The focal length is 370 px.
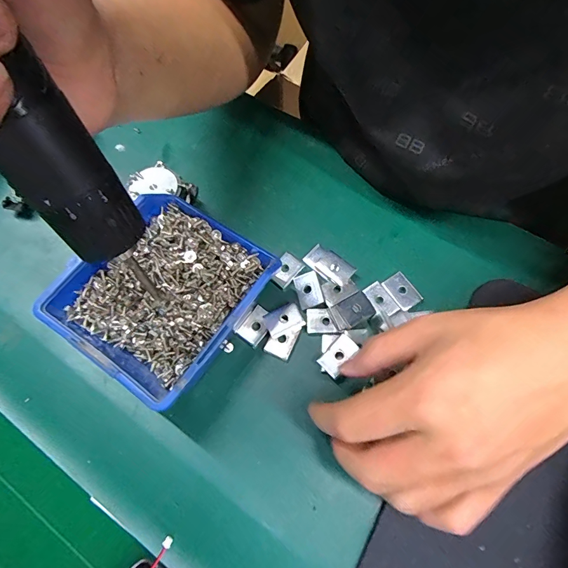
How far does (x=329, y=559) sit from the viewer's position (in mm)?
221

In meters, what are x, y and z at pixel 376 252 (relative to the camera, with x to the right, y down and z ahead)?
(0.077, -0.026, 0.304)

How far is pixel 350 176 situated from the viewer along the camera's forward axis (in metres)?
0.34

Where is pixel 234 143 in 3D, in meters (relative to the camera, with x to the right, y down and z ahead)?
(-0.048, -0.136, 0.354)

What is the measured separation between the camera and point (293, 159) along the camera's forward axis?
1.150 feet

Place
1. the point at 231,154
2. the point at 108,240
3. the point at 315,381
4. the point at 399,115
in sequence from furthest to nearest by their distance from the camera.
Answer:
the point at 231,154, the point at 315,381, the point at 399,115, the point at 108,240

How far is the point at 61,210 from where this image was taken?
14.2 cm

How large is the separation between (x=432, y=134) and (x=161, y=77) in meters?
0.17

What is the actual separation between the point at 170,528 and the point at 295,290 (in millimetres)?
179

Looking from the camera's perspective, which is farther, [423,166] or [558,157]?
[423,166]

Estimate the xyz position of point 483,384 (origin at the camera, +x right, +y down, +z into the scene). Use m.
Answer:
(0.086, 0.043, 0.157)

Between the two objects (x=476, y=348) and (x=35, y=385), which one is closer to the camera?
(x=476, y=348)

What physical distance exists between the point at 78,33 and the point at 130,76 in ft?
0.14

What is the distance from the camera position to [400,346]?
0.20m

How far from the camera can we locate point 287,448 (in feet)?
0.82

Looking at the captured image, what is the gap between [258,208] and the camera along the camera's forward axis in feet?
1.08

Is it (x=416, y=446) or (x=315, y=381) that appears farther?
(x=315, y=381)

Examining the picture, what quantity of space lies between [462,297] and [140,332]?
242 millimetres

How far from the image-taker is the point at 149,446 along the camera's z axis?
0.25m

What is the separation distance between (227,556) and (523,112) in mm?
304

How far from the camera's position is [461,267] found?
0.30 m

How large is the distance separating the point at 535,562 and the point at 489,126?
0.26m

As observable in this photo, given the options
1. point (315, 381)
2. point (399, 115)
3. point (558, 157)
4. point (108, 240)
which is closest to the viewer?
point (108, 240)
